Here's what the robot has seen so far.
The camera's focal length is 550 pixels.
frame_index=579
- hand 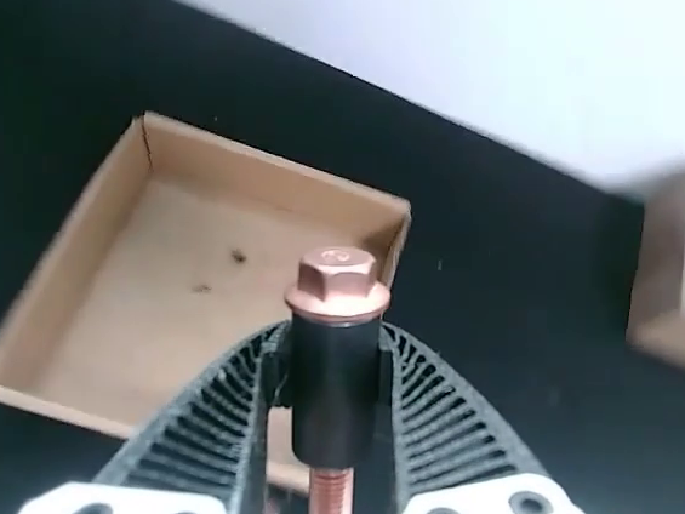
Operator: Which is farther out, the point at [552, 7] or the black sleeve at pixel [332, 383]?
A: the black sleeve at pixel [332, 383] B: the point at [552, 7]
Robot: B
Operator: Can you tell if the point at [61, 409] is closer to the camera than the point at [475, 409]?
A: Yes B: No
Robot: B
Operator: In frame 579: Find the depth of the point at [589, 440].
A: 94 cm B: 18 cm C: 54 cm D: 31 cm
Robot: D
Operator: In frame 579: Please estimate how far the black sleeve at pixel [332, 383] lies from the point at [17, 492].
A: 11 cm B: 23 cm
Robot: B
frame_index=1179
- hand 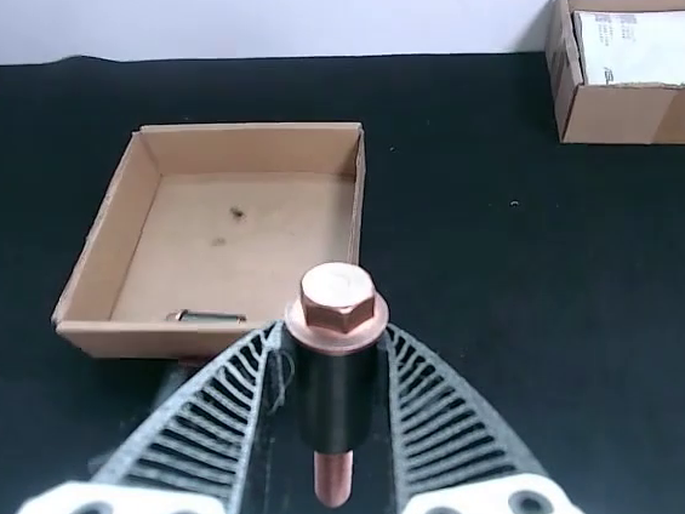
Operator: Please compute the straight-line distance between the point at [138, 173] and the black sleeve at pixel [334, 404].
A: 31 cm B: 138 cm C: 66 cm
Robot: A
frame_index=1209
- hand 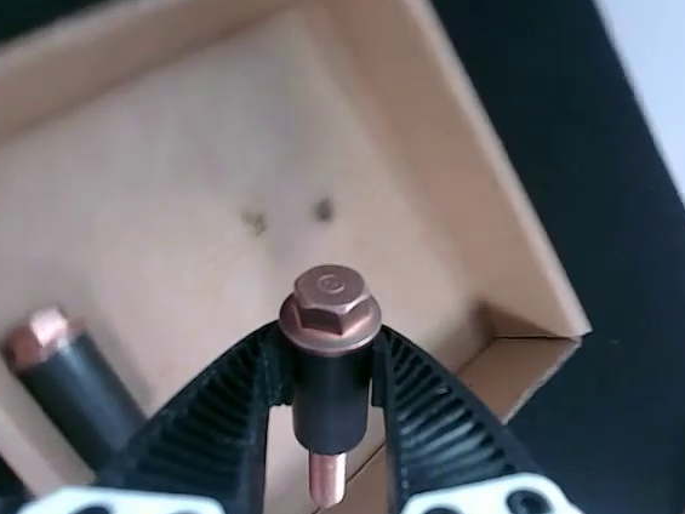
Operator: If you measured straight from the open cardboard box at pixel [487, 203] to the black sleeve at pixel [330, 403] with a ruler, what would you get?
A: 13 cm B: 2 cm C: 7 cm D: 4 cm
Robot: A
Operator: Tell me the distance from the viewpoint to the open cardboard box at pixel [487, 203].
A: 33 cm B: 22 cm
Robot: B
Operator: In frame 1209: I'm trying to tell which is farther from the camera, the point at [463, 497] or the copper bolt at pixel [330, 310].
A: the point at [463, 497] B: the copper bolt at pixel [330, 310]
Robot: B
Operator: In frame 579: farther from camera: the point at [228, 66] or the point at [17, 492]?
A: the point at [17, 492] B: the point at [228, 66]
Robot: B
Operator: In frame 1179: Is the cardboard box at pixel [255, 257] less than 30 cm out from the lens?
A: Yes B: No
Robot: B
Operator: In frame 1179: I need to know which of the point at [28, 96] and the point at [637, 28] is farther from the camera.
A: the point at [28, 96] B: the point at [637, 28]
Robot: A
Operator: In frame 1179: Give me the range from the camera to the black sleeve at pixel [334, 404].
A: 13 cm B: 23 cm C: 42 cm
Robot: A
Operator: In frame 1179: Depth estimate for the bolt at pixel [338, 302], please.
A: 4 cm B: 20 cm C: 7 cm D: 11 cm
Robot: D
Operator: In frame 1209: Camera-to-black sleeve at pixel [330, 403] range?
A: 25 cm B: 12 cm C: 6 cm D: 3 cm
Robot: B
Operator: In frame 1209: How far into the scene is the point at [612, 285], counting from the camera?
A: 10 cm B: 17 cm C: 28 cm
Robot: C
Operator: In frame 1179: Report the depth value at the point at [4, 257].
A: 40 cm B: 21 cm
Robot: A
